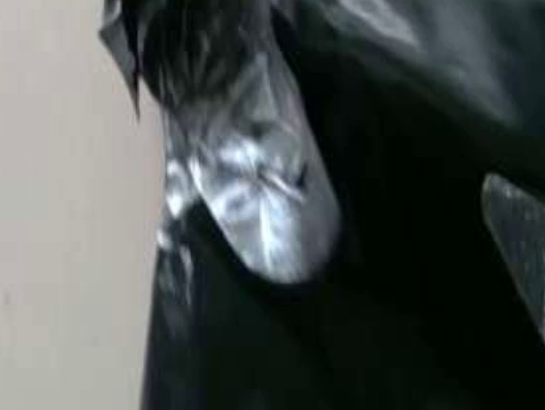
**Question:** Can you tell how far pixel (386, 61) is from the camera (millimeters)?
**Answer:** 133 millimeters

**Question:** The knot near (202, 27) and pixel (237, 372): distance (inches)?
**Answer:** 2.6 inches

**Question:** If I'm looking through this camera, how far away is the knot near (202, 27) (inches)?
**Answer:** 6.0 inches

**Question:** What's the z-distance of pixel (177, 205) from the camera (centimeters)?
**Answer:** 17.2 centimeters

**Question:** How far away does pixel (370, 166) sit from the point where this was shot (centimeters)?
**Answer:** 14.2 centimeters

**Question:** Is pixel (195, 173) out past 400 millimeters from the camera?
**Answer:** no

